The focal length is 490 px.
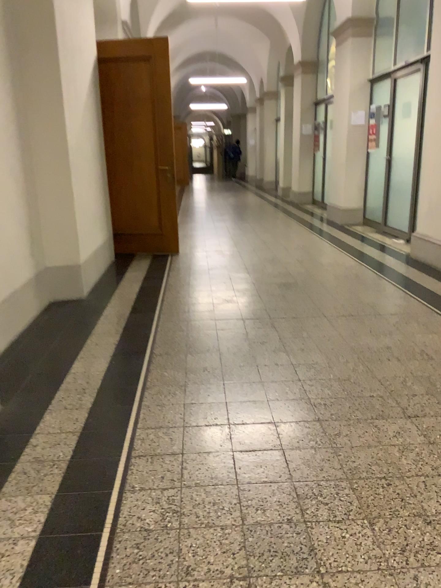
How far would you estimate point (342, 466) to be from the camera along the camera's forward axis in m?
1.81

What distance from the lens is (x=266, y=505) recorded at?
5.31ft

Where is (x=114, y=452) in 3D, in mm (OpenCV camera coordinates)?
(-412, 650, 1918)

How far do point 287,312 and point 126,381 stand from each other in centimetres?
141

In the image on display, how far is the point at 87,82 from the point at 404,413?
399cm

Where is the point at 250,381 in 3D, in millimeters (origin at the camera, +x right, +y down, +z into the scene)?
(159, 483, 2508)

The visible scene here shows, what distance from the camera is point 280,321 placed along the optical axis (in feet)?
10.9

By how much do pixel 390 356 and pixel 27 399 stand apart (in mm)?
1942

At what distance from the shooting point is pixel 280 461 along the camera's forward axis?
184 centimetres

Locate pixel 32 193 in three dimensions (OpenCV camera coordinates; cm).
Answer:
(-141, -71, 367)

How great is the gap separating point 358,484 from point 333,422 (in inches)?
16.1

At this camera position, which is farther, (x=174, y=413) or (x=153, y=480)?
(x=174, y=413)

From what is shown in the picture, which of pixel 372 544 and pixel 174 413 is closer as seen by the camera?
pixel 372 544

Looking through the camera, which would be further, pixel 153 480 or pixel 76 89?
pixel 76 89

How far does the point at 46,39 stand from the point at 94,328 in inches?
85.4

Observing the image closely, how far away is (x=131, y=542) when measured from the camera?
1.48 m

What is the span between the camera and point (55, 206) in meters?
3.82

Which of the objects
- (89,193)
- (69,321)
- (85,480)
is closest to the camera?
(85,480)

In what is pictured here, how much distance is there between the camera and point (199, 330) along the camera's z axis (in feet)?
10.5

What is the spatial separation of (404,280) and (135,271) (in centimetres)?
250

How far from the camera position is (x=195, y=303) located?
3758mm

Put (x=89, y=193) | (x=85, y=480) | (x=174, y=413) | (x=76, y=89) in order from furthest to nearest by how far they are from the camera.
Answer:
1. (x=89, y=193)
2. (x=76, y=89)
3. (x=174, y=413)
4. (x=85, y=480)

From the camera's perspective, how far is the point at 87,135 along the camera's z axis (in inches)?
181
